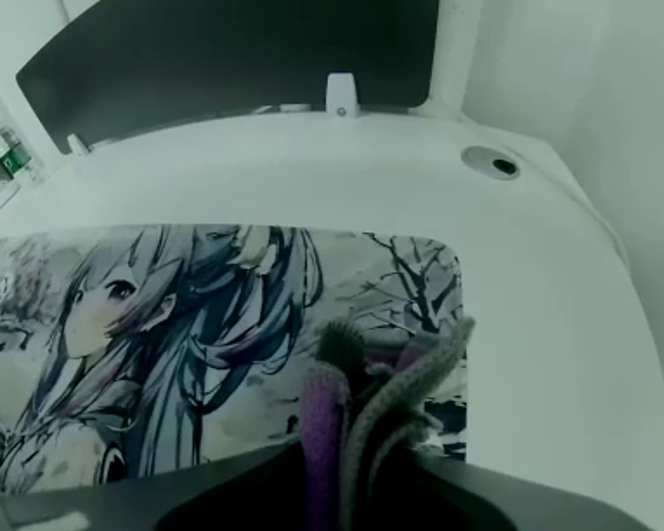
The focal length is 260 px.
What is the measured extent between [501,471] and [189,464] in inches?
6.27

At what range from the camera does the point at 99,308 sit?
174mm

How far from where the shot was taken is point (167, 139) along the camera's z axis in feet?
1.279

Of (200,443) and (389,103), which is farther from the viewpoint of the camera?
(389,103)

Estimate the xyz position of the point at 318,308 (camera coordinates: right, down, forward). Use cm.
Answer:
(-0.9, 2.5, 15.7)

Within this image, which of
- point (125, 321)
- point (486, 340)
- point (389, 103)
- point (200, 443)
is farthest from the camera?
point (389, 103)

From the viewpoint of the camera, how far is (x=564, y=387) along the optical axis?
0.109 meters

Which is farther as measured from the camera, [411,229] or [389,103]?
[389,103]

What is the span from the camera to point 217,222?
8.71 inches

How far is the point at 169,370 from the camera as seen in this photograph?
13.6cm

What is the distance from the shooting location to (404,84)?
0.311m

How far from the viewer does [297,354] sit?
0.138m

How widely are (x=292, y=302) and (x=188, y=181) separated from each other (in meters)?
0.217

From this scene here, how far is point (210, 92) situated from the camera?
14.42 inches

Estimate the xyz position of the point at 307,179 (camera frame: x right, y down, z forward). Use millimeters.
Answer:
(-23, -82, 251)

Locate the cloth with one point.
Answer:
[366, 384]

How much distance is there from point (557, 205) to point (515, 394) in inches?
8.37

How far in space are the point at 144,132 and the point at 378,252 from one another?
1.756 ft
